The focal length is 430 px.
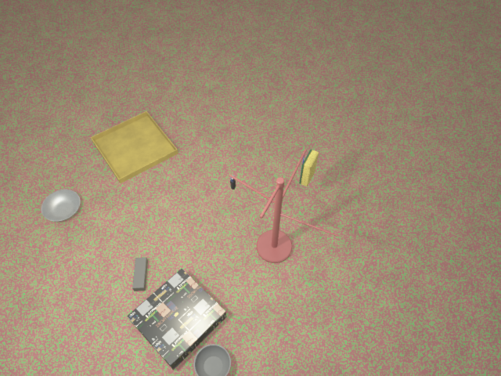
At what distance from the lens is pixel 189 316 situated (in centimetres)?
116.1

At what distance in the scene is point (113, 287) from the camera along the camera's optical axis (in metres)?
1.261

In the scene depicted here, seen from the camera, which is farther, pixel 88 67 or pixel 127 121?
pixel 88 67

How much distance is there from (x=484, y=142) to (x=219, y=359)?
47.17 inches

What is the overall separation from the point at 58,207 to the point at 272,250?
0.710 meters

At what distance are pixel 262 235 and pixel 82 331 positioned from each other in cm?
57.6

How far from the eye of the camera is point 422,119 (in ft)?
5.387

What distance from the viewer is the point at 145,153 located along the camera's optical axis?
5.068 ft

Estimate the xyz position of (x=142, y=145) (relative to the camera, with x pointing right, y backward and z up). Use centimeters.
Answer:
(-39.1, -156.6, 15.4)

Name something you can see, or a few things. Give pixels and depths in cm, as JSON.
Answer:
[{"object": "block", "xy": [140, 274], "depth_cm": 125.7}, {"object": "bowl", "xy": [212, 361], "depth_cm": 113.9}]

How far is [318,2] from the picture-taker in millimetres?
2080

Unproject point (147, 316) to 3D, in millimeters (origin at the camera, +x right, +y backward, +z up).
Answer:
(-275, -1161, -343)

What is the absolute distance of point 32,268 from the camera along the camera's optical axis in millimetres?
1295

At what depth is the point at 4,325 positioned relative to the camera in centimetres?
119.8

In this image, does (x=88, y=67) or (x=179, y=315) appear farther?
(x=88, y=67)

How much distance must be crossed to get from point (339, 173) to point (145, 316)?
78.2 cm

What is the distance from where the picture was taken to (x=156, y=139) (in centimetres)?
158.0
